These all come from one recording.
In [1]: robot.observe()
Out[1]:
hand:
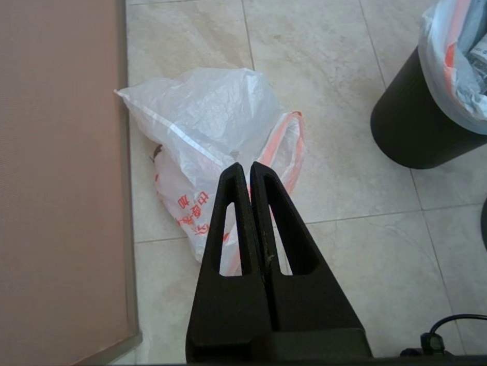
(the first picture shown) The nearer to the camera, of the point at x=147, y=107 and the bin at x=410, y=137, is the point at x=147, y=107.
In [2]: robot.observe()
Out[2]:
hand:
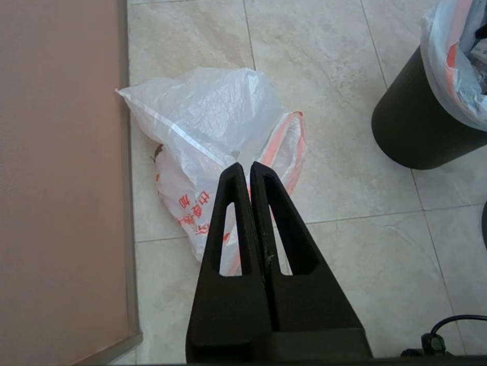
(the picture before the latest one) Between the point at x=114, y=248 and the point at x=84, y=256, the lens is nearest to the point at x=84, y=256.
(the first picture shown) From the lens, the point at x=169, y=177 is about 553 millimetres away.
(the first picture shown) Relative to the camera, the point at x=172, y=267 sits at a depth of 629 millimetres.
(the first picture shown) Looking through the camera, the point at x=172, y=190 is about 547 millimetres away.
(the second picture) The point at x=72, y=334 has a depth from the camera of 387 millimetres.
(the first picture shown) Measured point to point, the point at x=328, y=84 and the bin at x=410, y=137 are 247 millimetres apart.
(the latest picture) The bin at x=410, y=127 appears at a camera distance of 648 millimetres.
